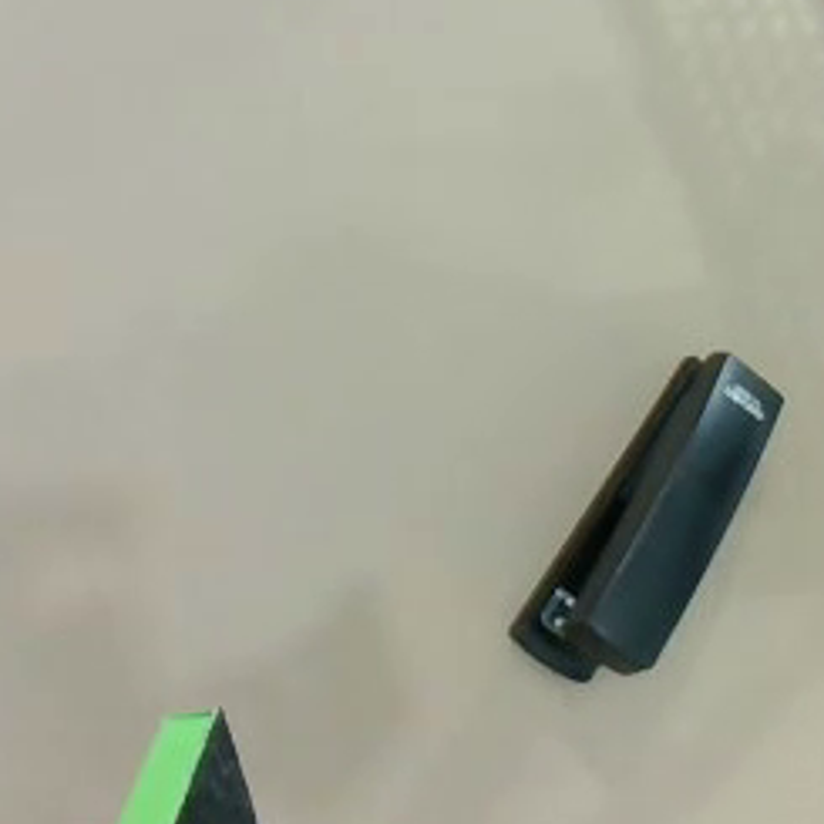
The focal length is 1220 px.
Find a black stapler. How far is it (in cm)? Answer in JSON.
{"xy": [620, 583], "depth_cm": 36.9}
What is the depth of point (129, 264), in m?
0.392
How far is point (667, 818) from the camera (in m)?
0.411
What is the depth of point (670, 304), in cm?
43.9
